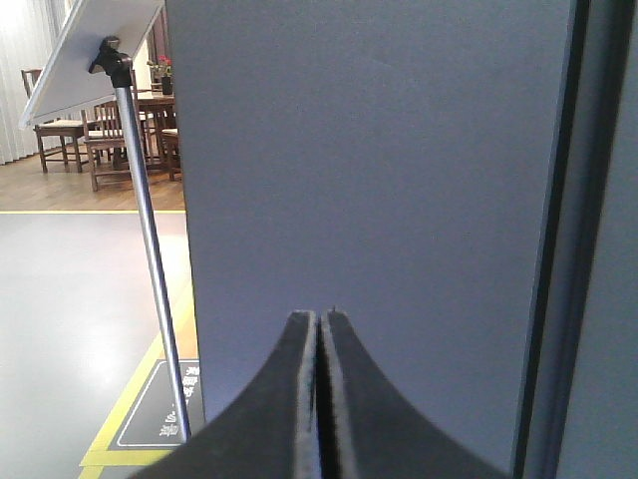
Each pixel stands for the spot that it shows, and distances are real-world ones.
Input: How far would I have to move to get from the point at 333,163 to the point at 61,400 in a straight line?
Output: roughly 1543 mm
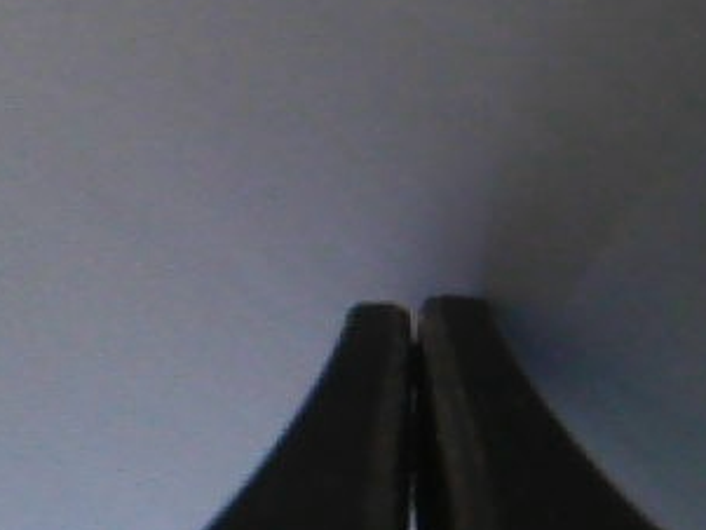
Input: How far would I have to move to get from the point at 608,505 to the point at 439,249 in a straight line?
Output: roughly 41 mm
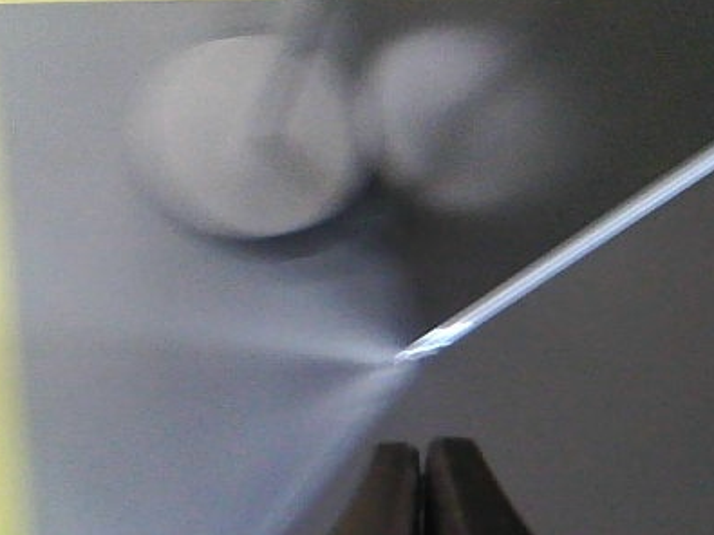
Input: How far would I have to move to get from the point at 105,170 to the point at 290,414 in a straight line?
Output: roughly 424 mm
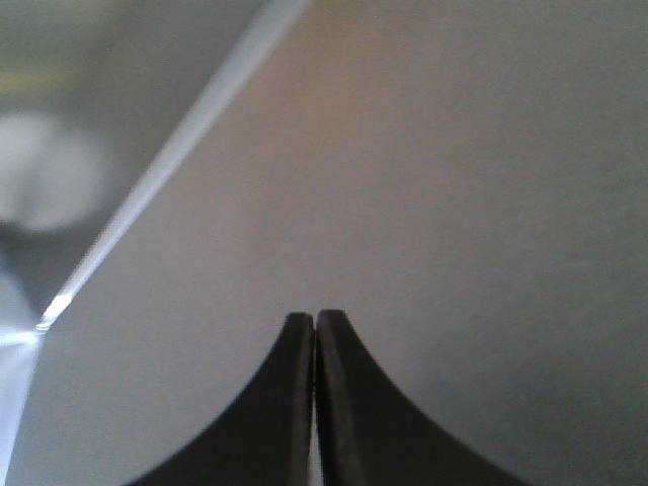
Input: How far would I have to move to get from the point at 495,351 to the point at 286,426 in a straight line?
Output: roughly 191 mm
